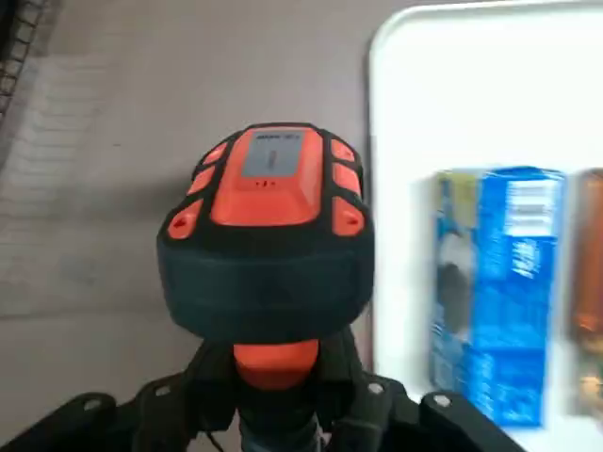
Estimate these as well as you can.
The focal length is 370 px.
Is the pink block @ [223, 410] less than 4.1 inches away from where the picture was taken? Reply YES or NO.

no pink block in view

Point to the tray.

[442, 93]

